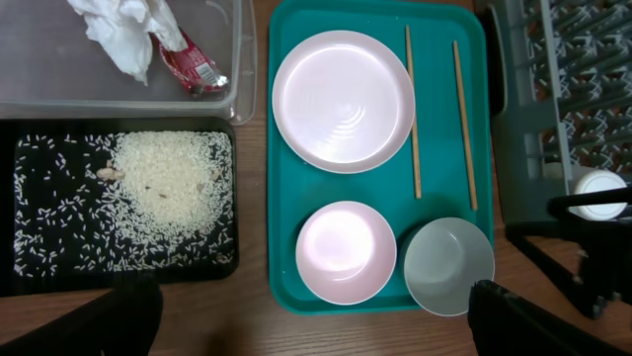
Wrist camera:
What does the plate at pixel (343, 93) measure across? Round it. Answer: 7 in
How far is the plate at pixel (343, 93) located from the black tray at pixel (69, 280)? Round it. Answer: 16 in
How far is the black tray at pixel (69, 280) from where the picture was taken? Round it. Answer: 15 in
